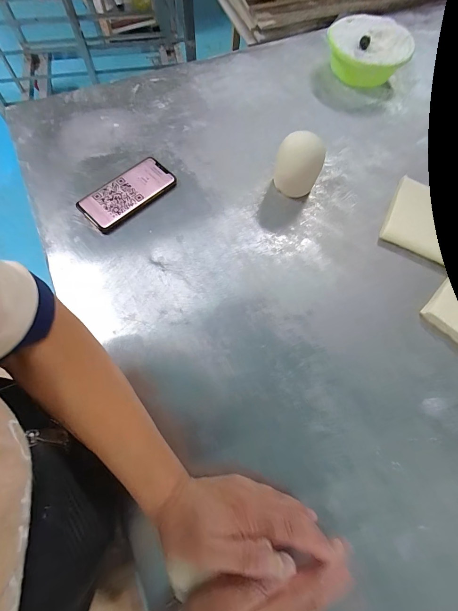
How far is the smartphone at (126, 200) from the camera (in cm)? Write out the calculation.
Edge pixels: (89, 220), (164, 167)
True span across the line of sight: about 15.5 cm
Apparent span = sqrt((164 - 89)^2 + (220 - 167)^2) = 92 px
Focal length: about 290 px
Distance = focal length * true span / apparent span = 290 * 15.5 / 92 = 48.9 cm
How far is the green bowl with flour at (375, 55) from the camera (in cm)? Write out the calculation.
Edge pixels: (328, 47), (414, 47)
True span across the line of sight: about 18.0 cm
Apparent span = 414 - 328 = 86 px
Distance = focal length * true span / apparent span = 290 * 18.0 / 86 = 60.7 cm
